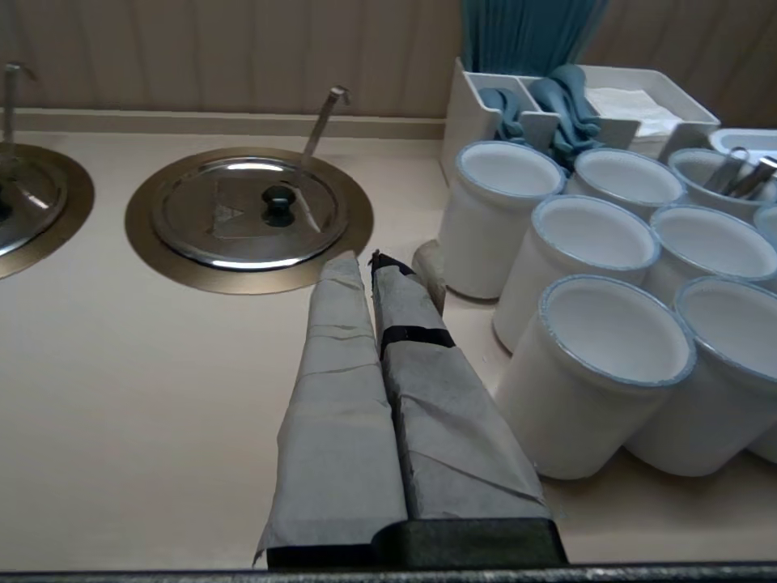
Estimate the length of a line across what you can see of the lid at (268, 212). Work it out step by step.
Real size ≈ 24.9 cm
Endpoints: (150, 212), (346, 212)
Apparent size = 346 - 150 = 196 px
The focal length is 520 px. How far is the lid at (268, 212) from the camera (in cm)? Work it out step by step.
Distance = focal length · real size / apparent size = 520 · 24.9 / 196 = 66.1 cm
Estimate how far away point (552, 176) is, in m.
0.534
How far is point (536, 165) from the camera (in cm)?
54.6
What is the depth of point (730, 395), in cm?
37.7
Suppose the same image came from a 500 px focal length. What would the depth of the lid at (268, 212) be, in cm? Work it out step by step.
Distance = focal length · real size / apparent size = 500 · 24.9 / 196 = 63.5 cm
